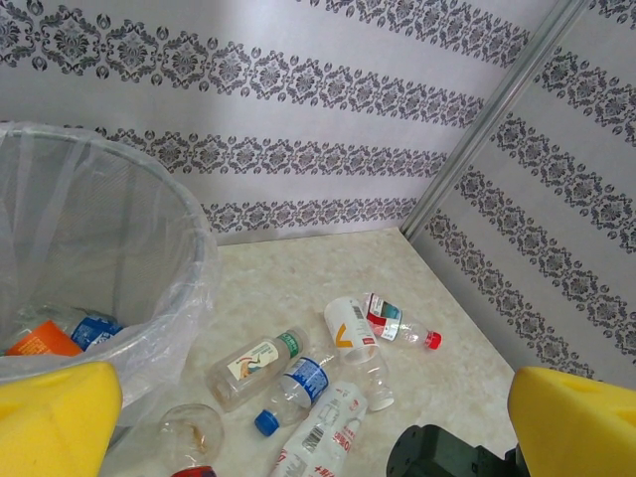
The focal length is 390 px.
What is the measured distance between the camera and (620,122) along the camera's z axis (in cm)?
65.2

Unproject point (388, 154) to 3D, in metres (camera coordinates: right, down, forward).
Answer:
(0.156, -0.177, 0.793)

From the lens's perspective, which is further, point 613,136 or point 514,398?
point 613,136

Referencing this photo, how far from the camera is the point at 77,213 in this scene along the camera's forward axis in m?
0.433

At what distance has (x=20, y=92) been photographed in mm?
419

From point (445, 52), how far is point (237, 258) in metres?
0.520

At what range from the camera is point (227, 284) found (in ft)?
2.268

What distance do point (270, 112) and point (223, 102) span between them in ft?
0.256

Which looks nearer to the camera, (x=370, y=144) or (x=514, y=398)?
(x=514, y=398)

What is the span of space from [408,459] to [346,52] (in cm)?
52.8

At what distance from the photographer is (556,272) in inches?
29.90

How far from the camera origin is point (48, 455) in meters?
0.071

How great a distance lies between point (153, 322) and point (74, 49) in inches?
12.91

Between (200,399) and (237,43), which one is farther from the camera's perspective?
(200,399)

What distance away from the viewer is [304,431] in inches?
20.55

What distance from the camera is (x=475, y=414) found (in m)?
0.684

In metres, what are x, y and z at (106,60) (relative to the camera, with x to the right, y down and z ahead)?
(-0.231, -0.205, 0.436)

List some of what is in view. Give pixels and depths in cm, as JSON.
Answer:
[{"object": "blue-labelled bottle", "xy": [94, 329], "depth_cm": 48.4}, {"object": "bag-lined bin", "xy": [190, 258], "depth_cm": 33.8}]
